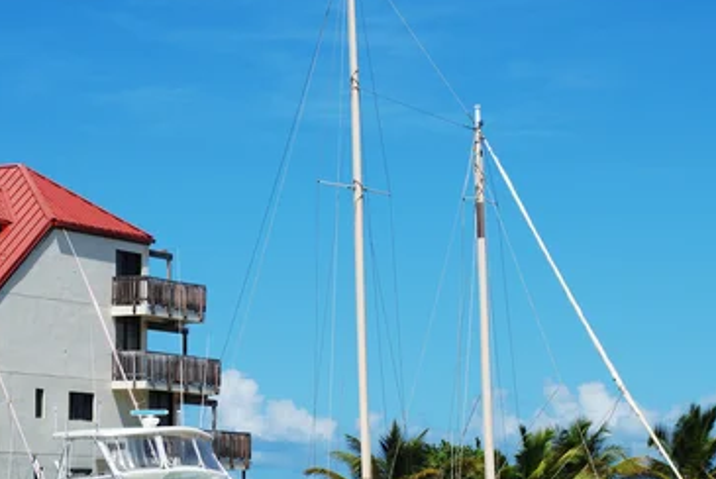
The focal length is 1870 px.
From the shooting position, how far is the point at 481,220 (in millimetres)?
58233

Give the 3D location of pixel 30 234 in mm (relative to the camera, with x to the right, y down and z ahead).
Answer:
(-11457, -175, 65165)

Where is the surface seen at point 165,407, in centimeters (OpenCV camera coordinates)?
(-721, 630, 7008)

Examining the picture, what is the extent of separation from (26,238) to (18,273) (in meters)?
1.52

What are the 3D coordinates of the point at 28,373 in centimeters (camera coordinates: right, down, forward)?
(-1133, 462, 6397)

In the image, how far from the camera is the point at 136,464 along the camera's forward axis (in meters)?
51.6

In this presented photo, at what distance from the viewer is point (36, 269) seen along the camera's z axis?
2560 inches

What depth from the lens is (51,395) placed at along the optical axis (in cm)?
6480

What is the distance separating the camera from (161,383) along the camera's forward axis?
6741 centimetres

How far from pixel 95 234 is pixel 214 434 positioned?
854cm

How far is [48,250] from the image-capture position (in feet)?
216

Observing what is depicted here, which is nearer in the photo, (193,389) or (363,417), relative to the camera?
(363,417)

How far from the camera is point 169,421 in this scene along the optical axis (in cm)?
6933

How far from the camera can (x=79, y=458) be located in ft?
213

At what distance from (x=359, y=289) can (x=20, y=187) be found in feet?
61.5

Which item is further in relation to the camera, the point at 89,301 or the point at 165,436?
the point at 89,301

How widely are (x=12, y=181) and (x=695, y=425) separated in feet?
95.9

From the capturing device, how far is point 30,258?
6484cm

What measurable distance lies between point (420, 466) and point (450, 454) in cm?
127

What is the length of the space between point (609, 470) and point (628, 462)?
126 centimetres
